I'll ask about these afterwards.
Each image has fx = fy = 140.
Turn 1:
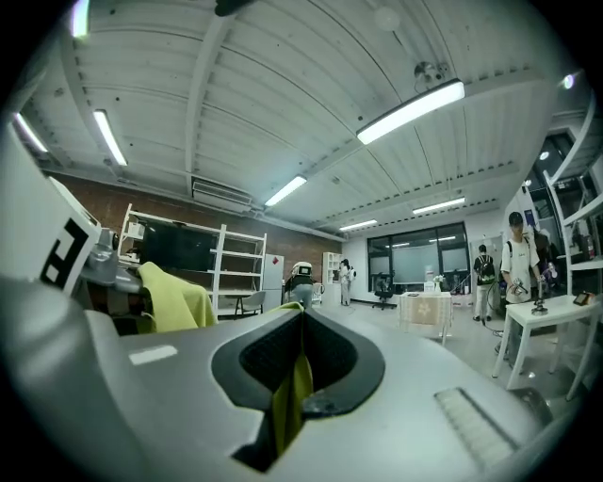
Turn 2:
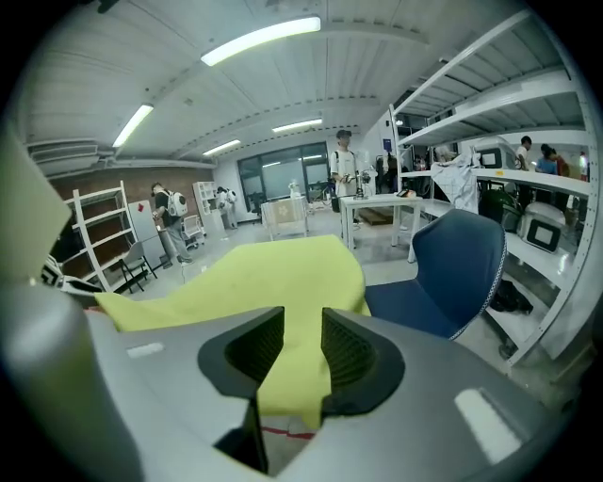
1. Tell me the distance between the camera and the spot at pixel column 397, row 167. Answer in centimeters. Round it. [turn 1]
about 192 cm
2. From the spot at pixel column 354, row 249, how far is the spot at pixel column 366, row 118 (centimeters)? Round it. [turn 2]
about 373 cm
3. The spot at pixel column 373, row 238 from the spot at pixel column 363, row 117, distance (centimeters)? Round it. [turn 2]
about 342 cm
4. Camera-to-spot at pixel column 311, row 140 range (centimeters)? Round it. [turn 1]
about 166 cm
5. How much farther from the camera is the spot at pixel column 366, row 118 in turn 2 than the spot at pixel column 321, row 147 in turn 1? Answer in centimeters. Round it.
123 cm
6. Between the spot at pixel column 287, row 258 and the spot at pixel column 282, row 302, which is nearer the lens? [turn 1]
the spot at pixel column 282, row 302
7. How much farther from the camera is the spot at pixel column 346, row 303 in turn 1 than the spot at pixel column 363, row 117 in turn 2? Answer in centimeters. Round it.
140 cm
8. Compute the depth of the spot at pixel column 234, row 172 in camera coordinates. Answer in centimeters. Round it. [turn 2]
about 449 cm
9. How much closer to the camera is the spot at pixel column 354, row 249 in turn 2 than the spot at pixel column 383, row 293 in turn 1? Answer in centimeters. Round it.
186 cm
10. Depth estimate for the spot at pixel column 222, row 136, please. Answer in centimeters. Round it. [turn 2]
about 269 cm
